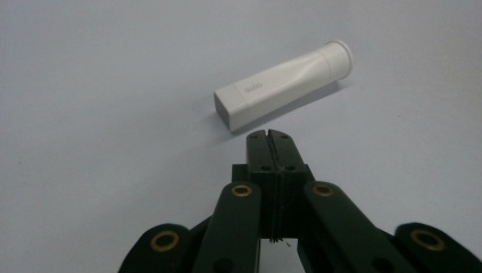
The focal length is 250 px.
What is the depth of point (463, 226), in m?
0.125
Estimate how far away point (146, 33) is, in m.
0.193
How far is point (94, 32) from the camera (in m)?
0.191
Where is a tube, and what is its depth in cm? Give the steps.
Position in the image: (282, 83)
Edges: (218, 114), (349, 50)
Size in pixels = √((349 - 218)² + (114 - 50)²) = 146 px
True size ≈ 9.2 cm
Distance from the camera = focal length × true size / size in pixels = 250 × 9.2 / 146 = 15.8 cm
